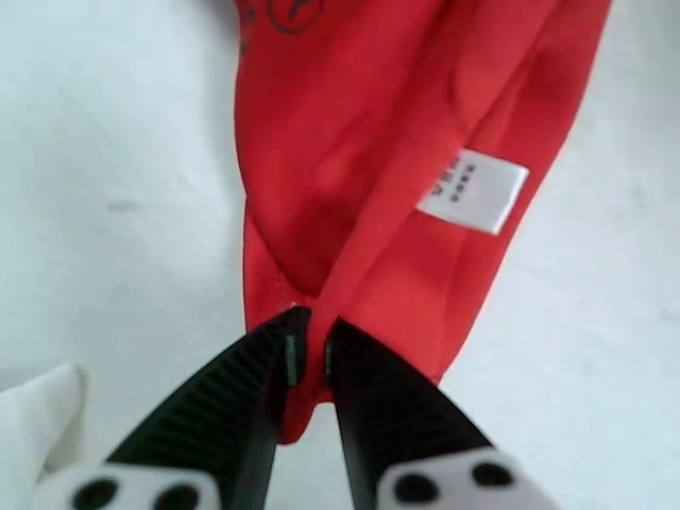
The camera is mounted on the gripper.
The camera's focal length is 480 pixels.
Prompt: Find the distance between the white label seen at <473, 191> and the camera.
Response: I'd estimate 130 mm.

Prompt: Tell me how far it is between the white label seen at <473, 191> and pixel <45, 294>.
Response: Somewhere around 161 mm.

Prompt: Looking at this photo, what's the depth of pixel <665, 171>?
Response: 129 mm from the camera.

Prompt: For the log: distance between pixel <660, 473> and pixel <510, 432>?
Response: I get 47 mm.

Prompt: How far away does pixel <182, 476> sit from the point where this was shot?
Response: Roughly 74 mm.

